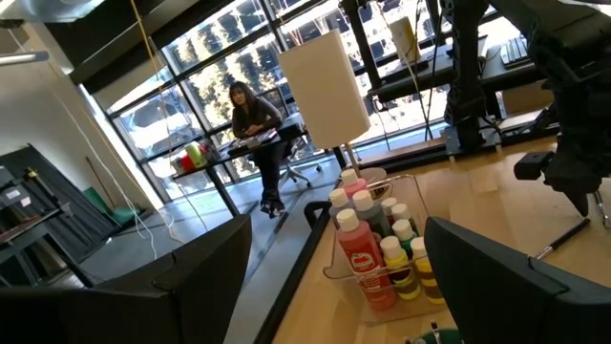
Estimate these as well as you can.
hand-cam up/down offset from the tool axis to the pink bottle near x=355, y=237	down by 17 cm
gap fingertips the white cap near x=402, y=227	39 cm
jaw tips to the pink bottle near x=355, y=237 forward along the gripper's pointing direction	28 cm
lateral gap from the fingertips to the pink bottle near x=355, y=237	right by 5 cm
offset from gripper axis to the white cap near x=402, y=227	right by 13 cm, down by 18 cm
